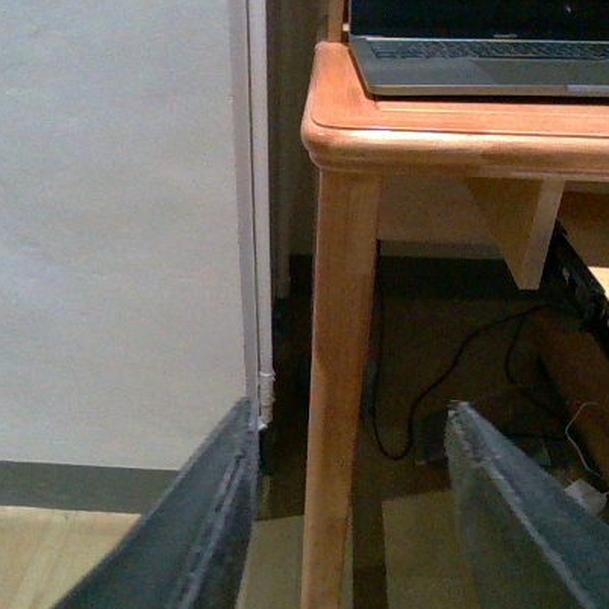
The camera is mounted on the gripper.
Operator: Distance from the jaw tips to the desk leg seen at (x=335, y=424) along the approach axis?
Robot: around 28.7cm
